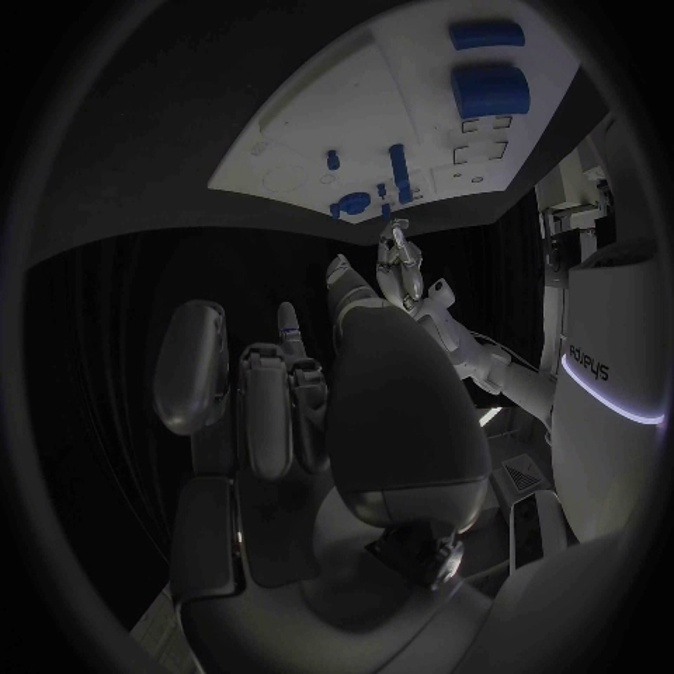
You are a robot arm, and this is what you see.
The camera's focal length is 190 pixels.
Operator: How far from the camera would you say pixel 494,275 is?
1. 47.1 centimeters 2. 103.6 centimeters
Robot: 2
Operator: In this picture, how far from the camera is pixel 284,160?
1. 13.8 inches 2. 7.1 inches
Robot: 2
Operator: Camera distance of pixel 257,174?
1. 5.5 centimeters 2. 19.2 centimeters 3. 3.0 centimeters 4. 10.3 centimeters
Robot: 2
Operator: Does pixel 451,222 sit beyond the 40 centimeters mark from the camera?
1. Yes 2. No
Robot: 1
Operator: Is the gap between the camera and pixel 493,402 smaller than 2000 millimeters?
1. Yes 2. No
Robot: 1
